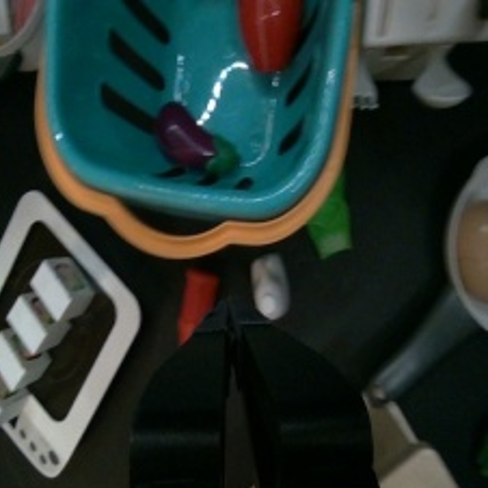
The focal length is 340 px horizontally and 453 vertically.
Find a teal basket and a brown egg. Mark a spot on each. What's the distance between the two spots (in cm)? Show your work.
Teal basket: pixel (111, 68), depth ≈ 26.0 cm
Brown egg: pixel (473, 225), depth ≈ 24.8 cm
Offset in the image plane ≈ 28.6 cm
Depth offset = 26.0 - 24.8 = 1.2 cm
Total distance = sqrt(offset in the image plane^2 + depth offset^2) = sqrt(28.6^2 + 1.2^2) = 28.6 cm
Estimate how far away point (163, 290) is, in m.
0.326
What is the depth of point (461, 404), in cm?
28.1
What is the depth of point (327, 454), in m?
0.071
